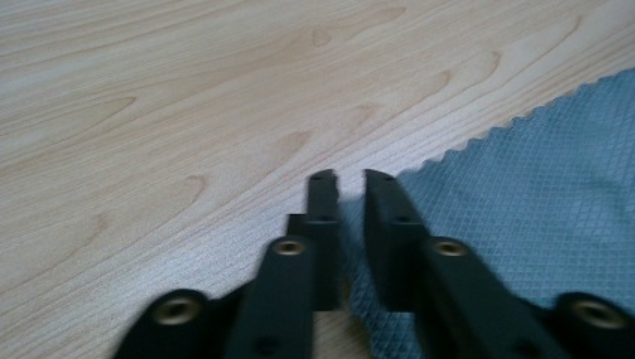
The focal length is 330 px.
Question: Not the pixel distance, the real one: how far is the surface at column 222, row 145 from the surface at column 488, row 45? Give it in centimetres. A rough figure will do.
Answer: ~16 centimetres

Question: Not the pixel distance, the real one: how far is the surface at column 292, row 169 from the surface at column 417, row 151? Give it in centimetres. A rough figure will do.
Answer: ~6 centimetres

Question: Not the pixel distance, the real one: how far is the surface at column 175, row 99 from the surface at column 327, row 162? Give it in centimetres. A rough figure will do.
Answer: ~9 centimetres

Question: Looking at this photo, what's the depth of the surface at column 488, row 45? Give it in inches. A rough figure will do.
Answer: ~7 inches

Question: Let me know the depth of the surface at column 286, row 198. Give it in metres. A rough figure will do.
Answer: ~0.14 metres

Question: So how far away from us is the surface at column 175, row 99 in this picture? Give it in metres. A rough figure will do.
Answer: ~0.17 metres

